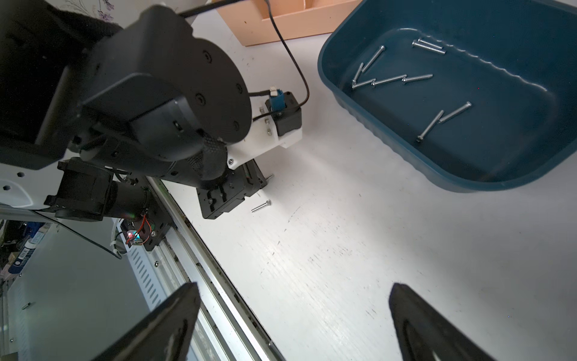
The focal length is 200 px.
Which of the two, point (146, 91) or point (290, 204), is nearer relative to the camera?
point (146, 91)

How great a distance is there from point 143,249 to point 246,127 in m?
0.391

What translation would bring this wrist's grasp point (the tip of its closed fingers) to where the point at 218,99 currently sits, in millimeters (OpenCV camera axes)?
(-43, -95, 26)

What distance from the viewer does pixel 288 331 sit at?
251mm

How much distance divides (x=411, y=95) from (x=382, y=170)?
0.101 metres

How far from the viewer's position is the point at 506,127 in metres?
0.215

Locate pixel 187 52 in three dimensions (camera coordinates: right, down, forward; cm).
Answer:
(-5.3, -6.2, 10.6)

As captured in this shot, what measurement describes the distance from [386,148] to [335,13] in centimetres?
21.3

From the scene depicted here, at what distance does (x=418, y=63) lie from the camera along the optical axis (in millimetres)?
271

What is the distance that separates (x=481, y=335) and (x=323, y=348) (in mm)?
152

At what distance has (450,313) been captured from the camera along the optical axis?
0.644 feet

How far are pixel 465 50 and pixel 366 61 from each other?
0.117m

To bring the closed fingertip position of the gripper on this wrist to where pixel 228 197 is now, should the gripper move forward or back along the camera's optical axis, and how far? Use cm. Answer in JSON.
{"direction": "forward", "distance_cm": 12.5}

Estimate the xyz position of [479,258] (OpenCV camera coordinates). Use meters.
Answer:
(0.186, 0.073, 0.198)

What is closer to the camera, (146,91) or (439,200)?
(146,91)

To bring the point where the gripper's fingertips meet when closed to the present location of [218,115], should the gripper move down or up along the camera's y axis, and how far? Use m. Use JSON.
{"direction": "up", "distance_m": 0.086}

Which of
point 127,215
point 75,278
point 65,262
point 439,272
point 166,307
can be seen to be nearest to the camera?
point 166,307

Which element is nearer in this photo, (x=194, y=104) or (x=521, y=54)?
(x=194, y=104)

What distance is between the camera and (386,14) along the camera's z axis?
27.8 cm

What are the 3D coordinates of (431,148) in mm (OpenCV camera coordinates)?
(168, -34, 239)

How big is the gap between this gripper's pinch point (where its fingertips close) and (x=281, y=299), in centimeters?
19.5

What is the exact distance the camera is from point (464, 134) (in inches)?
9.01

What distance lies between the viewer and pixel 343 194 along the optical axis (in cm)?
26.7

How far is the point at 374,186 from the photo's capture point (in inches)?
10.01

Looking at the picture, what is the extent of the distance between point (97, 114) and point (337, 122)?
0.261 metres

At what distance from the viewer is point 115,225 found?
44.9cm

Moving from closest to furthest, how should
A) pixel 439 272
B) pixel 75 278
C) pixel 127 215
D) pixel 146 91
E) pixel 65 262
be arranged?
1. pixel 146 91
2. pixel 439 272
3. pixel 127 215
4. pixel 75 278
5. pixel 65 262
